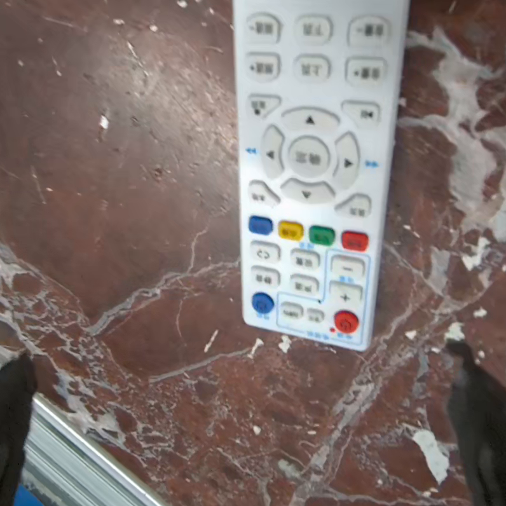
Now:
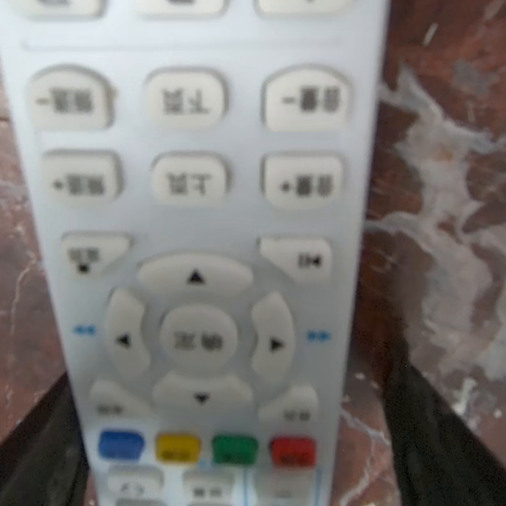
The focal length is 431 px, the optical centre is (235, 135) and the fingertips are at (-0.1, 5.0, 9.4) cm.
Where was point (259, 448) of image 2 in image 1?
[335, 236]
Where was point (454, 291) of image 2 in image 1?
[471, 171]
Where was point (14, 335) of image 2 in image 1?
[204, 178]
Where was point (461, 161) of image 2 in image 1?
[472, 83]
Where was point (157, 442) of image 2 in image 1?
[279, 225]
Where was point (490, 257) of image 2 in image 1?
[494, 149]
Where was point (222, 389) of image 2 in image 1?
[318, 190]
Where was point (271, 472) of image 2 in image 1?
[341, 254]
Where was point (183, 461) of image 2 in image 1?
[292, 238]
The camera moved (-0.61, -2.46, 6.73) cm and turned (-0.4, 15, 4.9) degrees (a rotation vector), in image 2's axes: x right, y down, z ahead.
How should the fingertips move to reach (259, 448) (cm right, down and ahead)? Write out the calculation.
Match in image 1: (335, 236)
Lens distortion: small
Without the rotation = (335, 236) rotated by (0.4, -15, -4.9) degrees = (228, 226)
Parallax in y = 226 - 448 = -222 px
Pixels from centre = 226 - 135 = 91 px
Depth = (focal length * move down - pixels from centre * move ahead) / parallax = (431 * (-2.46) - 91 * 6.73) / (-222) = (-1060.26 - 612.43) / (-222) = -1672.69 / (-222) = 7.5 cm
Right of the camera: about 0.4 cm
Down from the camera: about 5.1 cm
Offset = (right, down, depth) - fingertips = (0.4, 5.1, 7.5) - (-0.1, 5.0, 9.4) = (0.5, 0.1, -1.9) cm
If I closed now, would that point be between the fingertips? yes
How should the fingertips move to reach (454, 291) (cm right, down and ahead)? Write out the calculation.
Match in image 1: (471, 171)
Lens distortion: small
Without the rotation = (471, 171) rotated by (0.4, -15, -4.9) degrees = (342, 151)
Parallax in y = 151 - 291 = -140 px
Pixels from centre = 151 - 135 = 16 px
Depth = (focal length * move down - pixels from centre * move ahead) / parallax = (431 * (-2.46) - 16 * 6.73) / (-140) = (-1060.26 - 107.68) / (-140) = -1167.94 / (-140) = 8.3 cm
Right of the camera: about 4.3 cm
Down from the camera: about 2.8 cm
Offset = (right, down, depth) - fingertips = (4.3, 2.8, 8.3) - (-0.1, 5.0, 9.4) = (4.4, -2.2, -1.1) cm
If I closed now, would that point be between the fingertips? no
